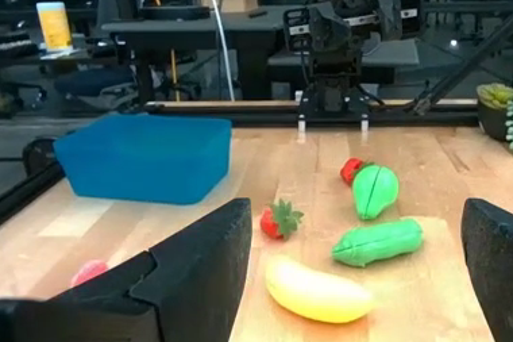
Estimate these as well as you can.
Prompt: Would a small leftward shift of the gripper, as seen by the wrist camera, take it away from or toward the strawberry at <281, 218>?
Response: toward

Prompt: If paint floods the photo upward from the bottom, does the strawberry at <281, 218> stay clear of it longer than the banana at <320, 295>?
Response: yes

